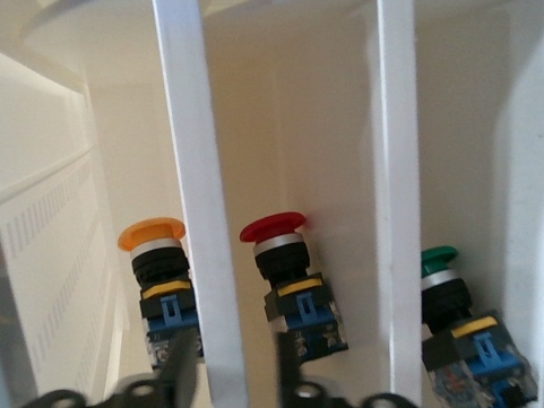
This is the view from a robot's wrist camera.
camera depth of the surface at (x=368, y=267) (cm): 17.4
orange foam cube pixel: Not found.
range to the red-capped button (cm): 24.2
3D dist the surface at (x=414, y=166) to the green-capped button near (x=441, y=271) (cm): 9.3
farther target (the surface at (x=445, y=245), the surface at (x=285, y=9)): surface at (x=445, y=245)
